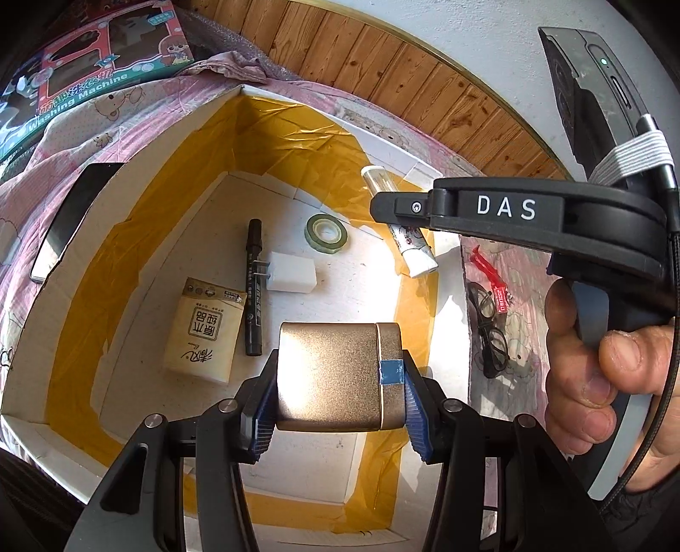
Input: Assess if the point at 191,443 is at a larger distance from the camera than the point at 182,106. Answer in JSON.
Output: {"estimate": false}
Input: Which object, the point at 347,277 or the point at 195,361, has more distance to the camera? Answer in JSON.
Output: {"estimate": "point at 347,277"}
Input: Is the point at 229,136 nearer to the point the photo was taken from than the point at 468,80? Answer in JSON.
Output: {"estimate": true}
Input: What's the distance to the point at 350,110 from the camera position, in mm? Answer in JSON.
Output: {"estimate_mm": 494}
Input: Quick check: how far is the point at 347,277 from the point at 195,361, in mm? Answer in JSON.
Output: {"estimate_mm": 175}
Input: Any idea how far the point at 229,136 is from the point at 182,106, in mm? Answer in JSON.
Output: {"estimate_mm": 239}
